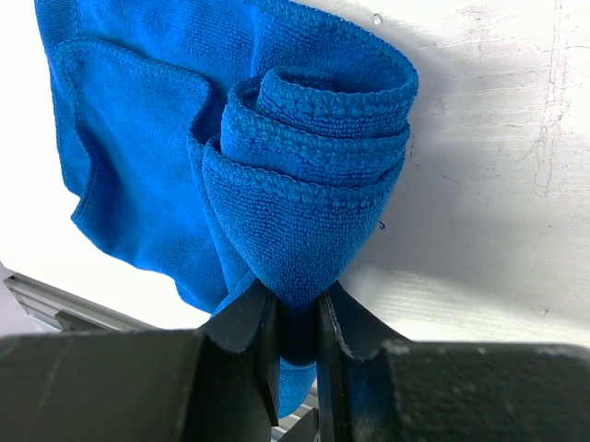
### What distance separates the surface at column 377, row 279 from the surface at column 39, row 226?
About 0.383 m.

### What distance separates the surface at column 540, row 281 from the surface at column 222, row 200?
About 0.107 m.

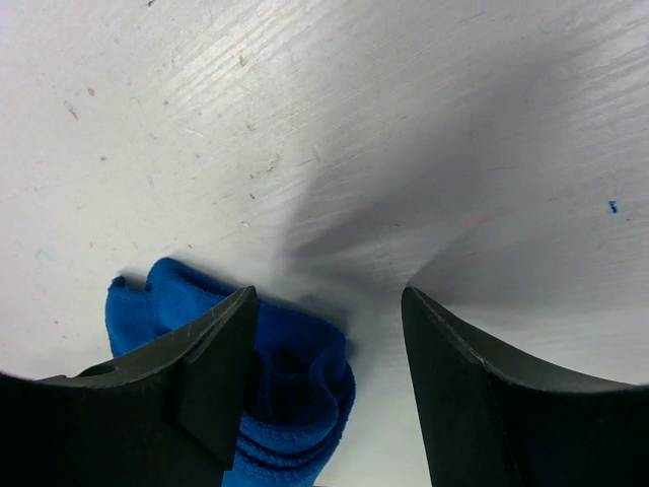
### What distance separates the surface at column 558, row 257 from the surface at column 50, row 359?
About 0.347 m.

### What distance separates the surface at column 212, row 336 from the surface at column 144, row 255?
About 0.109 m.

